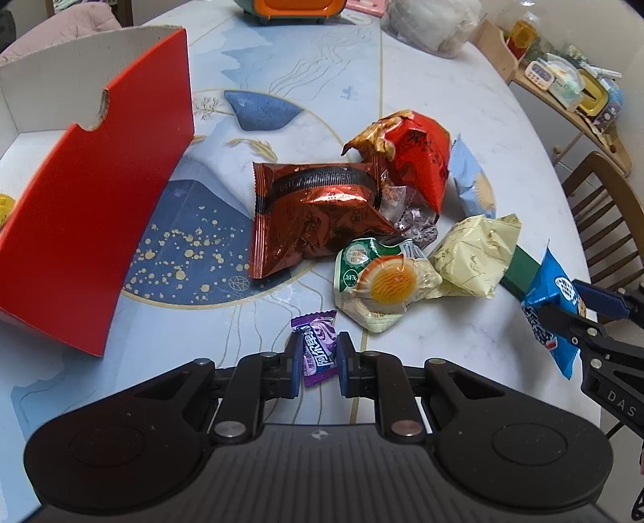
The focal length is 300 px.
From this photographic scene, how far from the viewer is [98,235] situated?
133 mm

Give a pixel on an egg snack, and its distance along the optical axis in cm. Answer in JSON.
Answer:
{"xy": [382, 282], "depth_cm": 17.1}

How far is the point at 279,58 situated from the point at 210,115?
0.165 m

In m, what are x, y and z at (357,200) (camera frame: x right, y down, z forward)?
(0.022, -0.039, 0.169)

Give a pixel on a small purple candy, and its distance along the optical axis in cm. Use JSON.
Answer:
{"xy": [317, 348], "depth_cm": 15.0}

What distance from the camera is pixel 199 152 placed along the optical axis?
0.232 metres

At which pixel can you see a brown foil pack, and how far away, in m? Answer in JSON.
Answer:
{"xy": [309, 217], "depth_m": 0.172}

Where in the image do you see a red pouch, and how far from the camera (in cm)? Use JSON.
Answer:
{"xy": [414, 161], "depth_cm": 20.6}

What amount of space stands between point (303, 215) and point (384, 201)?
0.058 meters

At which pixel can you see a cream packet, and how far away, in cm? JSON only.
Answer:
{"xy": [471, 254], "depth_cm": 18.2}

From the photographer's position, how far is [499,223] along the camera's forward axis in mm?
185

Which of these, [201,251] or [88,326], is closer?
[88,326]

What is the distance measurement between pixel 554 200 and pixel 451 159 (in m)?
0.243

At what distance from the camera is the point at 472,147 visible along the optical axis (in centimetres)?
31.6

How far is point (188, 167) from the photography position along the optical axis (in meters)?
0.222

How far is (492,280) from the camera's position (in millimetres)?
176

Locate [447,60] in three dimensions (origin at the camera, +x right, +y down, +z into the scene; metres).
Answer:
(0.265, -0.426, 0.470)

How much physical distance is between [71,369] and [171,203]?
0.465 ft

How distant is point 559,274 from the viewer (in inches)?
6.26

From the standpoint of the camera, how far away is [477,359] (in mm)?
194

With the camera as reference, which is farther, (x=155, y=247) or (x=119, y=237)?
(x=155, y=247)

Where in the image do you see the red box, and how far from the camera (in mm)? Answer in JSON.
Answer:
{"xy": [92, 209], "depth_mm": 122}

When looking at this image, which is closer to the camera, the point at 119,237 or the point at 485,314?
the point at 119,237
